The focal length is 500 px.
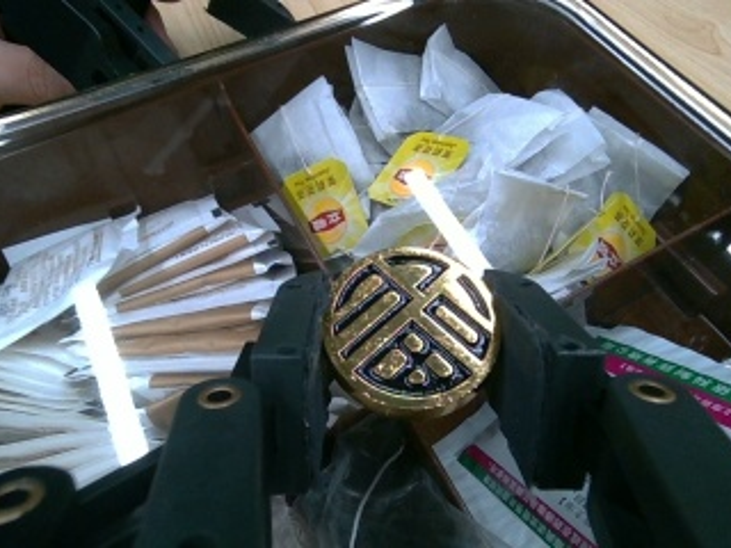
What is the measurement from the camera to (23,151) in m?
0.16

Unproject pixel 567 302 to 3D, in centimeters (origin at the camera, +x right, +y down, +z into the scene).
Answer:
(5.6, 0.8, 13.8)

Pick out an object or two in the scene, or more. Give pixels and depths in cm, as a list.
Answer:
- tray (110, 108): 16.2 cm
- gold medallion knob (410, 332): 8.7 cm

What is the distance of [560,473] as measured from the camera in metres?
0.07

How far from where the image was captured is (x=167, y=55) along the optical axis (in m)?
0.18

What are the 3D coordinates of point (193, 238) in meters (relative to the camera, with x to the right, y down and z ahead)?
(-0.057, -0.012, 0.165)

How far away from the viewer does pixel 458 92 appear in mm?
190

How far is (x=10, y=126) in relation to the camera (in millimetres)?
154

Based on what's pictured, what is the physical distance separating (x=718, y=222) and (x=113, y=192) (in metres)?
0.21

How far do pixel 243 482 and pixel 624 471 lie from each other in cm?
4.5

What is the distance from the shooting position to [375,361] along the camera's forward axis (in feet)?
0.28

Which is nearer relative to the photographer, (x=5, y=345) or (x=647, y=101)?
(x=5, y=345)

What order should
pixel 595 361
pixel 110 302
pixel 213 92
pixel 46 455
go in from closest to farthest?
1. pixel 595 361
2. pixel 46 455
3. pixel 110 302
4. pixel 213 92

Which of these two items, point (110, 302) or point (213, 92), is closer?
point (110, 302)

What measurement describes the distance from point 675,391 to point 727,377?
8.4 centimetres

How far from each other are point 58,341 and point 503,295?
0.403ft

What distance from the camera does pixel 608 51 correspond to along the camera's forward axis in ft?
0.57

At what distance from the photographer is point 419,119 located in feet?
0.60
